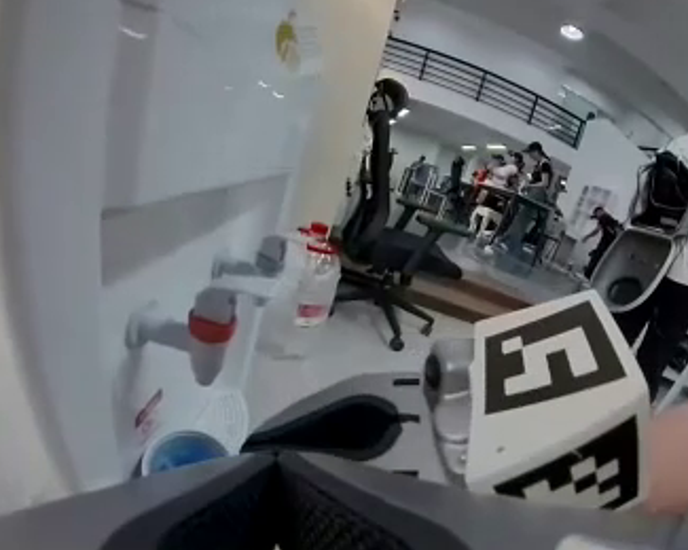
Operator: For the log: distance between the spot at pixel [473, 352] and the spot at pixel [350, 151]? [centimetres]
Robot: Around 124.0 cm, point to point.
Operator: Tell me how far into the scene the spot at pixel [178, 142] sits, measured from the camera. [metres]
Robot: I'd say 0.097 m.
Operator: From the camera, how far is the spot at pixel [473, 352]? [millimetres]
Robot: It's roughly 154 mm from the lens.
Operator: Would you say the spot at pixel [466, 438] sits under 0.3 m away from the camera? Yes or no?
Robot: yes
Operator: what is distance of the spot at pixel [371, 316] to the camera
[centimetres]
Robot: 182.5 cm.
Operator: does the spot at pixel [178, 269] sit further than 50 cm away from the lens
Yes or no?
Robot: no
